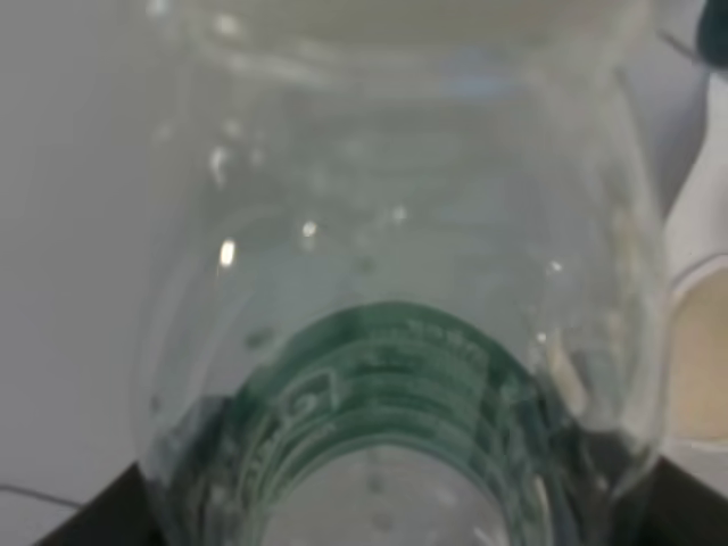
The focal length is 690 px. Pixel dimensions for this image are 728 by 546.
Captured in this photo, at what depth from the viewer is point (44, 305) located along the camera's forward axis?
32.3 centimetres

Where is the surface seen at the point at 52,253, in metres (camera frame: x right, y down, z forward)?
(-0.145, -0.010, 0.319)

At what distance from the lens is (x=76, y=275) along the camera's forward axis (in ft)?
1.06

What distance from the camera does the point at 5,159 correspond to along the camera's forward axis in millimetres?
307

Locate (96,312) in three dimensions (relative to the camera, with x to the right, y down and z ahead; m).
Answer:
(-0.129, 0.017, 0.327)

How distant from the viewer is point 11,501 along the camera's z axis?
0.35 m

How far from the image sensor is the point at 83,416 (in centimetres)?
34.1

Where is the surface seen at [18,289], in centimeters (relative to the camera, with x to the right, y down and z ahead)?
(-16.2, 0.6, 32.0)

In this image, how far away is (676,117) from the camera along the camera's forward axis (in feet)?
1.42

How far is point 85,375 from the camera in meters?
0.34

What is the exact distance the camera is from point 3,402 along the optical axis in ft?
1.09

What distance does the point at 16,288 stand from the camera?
320mm
